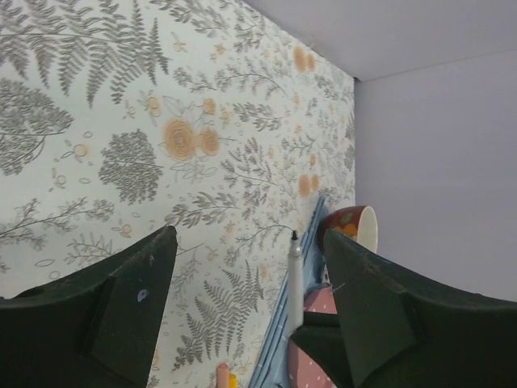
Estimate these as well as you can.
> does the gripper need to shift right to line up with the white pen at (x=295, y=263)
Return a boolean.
True
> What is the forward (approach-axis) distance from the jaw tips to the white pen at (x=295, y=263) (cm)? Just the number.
0.6
